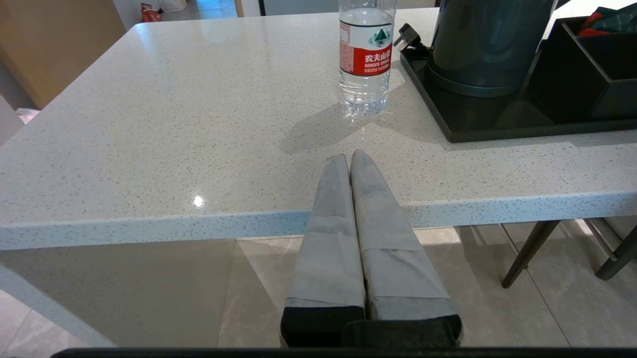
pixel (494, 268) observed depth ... 48.6in
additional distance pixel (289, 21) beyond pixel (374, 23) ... 14.9in
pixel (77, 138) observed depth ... 17.0in
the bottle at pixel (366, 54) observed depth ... 14.6in
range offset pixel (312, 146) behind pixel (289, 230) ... 2.2in
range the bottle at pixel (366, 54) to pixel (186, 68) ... 14.0in
